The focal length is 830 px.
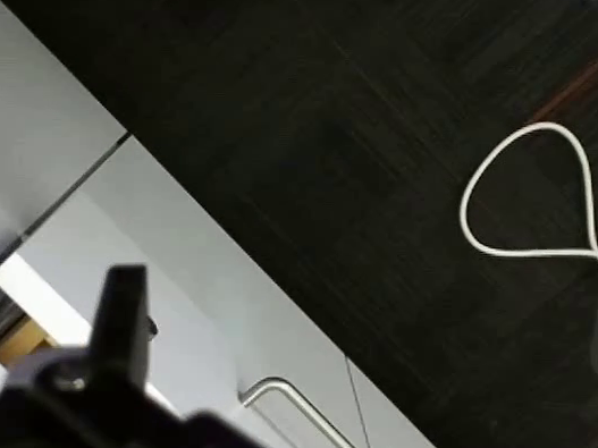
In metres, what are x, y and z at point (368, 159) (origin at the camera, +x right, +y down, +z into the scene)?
(0.093, -0.090, 1.162)

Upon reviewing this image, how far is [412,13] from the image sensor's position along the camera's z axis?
111.8 centimetres

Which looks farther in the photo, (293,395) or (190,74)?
(190,74)

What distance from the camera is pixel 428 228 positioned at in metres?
1.19

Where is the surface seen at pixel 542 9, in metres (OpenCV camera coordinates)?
(0.317, -0.282, 1.127)

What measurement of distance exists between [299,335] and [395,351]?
0.29 metres

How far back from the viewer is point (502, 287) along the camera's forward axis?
1219 millimetres

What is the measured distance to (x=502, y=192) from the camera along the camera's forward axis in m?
1.18

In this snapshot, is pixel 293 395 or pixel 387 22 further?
pixel 387 22

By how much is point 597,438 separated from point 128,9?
36.07 inches

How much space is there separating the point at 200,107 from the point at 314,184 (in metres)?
0.19

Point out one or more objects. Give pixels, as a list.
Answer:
- white cable [594,253]

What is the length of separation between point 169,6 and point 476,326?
0.62 meters

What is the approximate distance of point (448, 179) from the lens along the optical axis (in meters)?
1.18

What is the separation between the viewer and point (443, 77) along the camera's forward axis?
1.14m

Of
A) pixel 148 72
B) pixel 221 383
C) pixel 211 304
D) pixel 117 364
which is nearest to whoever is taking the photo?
pixel 117 364

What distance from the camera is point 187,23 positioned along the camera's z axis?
1104mm

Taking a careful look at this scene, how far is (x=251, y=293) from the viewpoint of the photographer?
0.95m
